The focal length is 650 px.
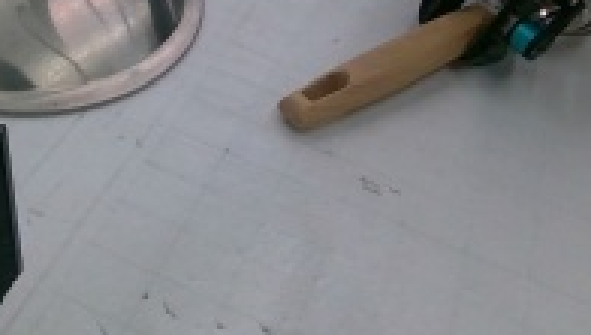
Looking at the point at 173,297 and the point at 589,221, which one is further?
the point at 589,221

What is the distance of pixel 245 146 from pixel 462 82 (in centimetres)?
11.5

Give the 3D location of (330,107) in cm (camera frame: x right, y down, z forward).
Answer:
(1.3, -2.5, 26.5)

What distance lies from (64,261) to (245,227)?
0.201ft

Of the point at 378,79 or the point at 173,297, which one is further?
the point at 378,79

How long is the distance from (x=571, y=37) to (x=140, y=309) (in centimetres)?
27.0

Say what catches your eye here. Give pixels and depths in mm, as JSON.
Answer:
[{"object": "steel utensil stand", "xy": [25, 13], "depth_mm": 266}, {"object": "wooden handle", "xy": [381, 67], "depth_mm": 278}]

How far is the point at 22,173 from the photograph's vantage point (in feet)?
0.72

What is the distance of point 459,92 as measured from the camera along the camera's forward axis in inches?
11.90

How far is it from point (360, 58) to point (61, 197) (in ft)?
0.45

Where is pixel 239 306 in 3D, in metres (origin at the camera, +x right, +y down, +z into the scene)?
(-0.018, 0.043, 0.208)

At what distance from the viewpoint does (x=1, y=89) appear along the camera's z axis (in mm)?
238

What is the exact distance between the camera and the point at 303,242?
230 mm

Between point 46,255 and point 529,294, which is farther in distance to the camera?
point 529,294

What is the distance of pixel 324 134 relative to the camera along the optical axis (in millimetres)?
266

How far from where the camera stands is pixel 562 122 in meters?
0.30

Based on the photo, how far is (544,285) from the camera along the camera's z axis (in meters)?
0.24

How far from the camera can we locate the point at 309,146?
0.26 meters
